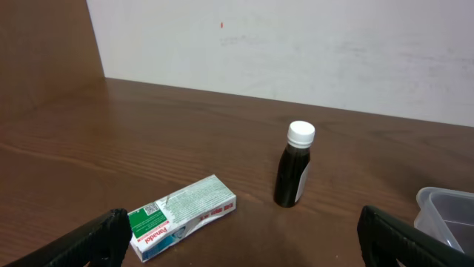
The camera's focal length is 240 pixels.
If the image were mistakenly rotated a full 360 degrees, which side of centre would the container at x=440, y=227 land on, left or right?

right

Which side of the container at x=440, y=227 do I nudge, left or right, so it ends up farther from the middle of the image?

left

